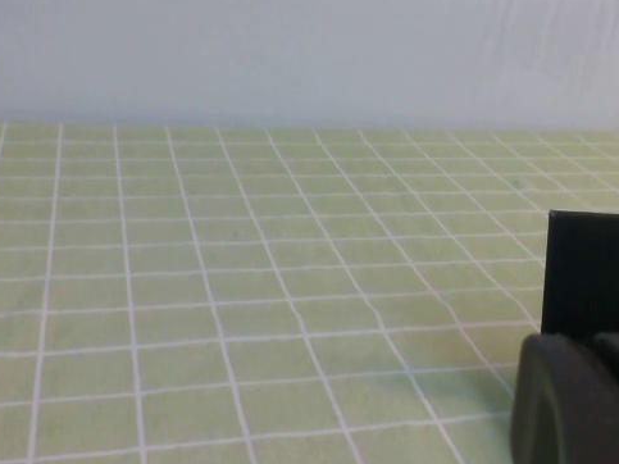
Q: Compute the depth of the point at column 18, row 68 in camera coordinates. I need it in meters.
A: 0.704 meters from the camera.
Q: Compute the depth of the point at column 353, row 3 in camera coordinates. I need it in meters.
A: 0.745 meters from the camera.
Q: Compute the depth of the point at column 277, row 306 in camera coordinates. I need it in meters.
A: 0.491 meters from the camera.
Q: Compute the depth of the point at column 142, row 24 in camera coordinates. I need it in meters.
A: 0.709 meters from the camera.
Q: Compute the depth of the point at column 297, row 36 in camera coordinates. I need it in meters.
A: 0.752 meters from the camera.
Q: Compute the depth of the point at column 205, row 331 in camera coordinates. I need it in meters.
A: 0.460 meters from the camera.
